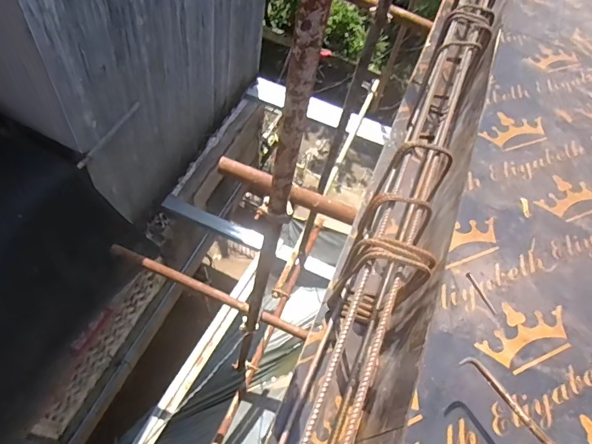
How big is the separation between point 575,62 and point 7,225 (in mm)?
2246

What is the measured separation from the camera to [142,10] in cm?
192.0

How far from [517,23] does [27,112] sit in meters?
1.854

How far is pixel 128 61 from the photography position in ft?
6.535

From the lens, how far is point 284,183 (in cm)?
97.4

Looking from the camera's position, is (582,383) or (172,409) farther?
(172,409)

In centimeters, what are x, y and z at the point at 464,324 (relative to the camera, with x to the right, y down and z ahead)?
(25.8, 15.7, 65.9)

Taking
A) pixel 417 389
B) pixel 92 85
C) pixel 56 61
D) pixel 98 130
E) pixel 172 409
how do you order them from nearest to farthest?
pixel 417 389, pixel 56 61, pixel 92 85, pixel 98 130, pixel 172 409

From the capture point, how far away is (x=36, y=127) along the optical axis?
1.857 meters

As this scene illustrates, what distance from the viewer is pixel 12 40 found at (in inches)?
57.03

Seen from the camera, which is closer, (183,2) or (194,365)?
(183,2)

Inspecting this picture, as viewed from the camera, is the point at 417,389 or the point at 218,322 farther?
the point at 218,322

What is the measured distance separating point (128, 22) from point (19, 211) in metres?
0.994

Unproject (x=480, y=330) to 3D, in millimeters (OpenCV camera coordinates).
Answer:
(281, 166, 660)

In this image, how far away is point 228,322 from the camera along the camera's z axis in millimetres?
2653

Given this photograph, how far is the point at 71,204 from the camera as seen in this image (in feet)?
6.748

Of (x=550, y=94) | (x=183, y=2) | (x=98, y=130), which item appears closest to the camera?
(x=550, y=94)

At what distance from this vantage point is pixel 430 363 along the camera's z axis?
620 mm

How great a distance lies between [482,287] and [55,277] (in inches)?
83.07

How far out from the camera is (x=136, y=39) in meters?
1.984

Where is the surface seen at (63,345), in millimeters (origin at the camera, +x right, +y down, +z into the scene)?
(-1263, 673, 2310)

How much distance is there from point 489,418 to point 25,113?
2033 millimetres

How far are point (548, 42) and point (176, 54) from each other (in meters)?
1.880
